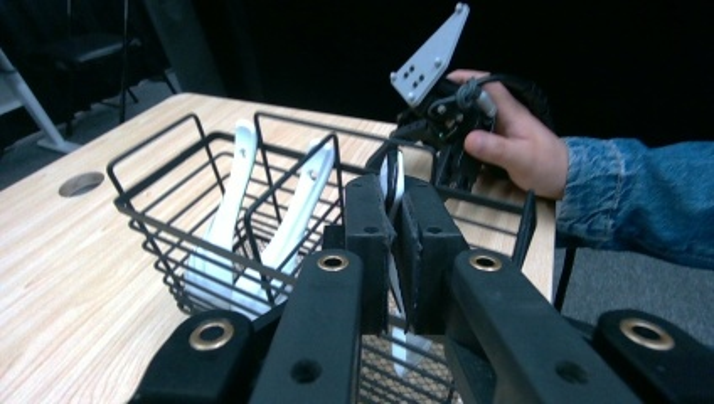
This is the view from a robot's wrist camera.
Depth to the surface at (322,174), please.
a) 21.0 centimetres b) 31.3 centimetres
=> a
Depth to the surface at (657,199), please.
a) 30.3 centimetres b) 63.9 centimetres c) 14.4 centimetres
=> a
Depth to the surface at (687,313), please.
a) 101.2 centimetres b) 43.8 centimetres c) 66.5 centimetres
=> a
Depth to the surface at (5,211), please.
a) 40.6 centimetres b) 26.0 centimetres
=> a
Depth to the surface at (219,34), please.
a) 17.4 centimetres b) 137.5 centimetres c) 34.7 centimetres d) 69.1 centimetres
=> b
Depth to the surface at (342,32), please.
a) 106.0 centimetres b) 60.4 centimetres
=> a
